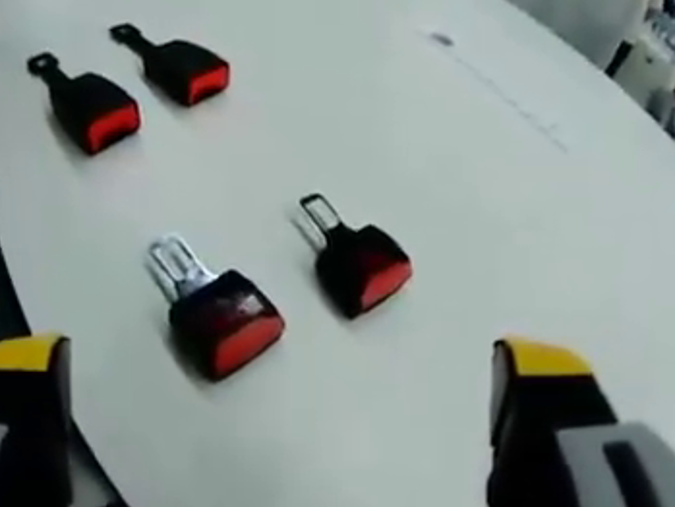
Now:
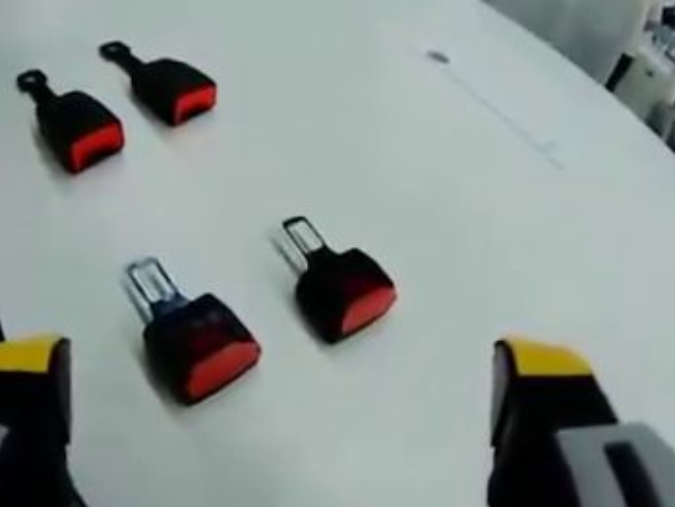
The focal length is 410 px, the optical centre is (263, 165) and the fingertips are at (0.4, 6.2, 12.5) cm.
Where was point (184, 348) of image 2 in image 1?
[210, 325]
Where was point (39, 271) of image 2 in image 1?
[59, 254]
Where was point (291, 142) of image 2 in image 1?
[303, 121]
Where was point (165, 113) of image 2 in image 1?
[179, 94]
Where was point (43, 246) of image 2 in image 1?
[62, 229]
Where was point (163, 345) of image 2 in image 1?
[188, 323]
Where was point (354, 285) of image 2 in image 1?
[372, 261]
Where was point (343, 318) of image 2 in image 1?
[362, 293]
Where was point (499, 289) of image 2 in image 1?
[506, 268]
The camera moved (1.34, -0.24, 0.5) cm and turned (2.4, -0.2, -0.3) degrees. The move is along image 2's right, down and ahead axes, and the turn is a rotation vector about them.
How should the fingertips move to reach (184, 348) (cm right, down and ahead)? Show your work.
Match in image 1: (210, 325)
Lens distortion: too large to triangulate
Depth ≈ 18.4 cm
Right of the camera ≈ -3.9 cm
Down from the camera ≈ 9.0 cm
From the fingertips = (right, down, depth) - fingertips = (-3.9, 9.0, 18.4) - (0.4, 6.2, 12.5) = (-4.3, 2.8, 5.9) cm
Between the fingers? no
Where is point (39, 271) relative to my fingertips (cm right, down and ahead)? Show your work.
Match in image 1: (59, 254)
Lens distortion: too large to triangulate
Depth ≈ 22.1 cm
Right of the camera ≈ -13.9 cm
Down from the camera ≈ 6.6 cm
From the fingertips = (right, down, depth) - fingertips = (-13.9, 6.6, 22.1) - (0.4, 6.2, 12.5) = (-14.3, 0.4, 9.6) cm
Between the fingers? no
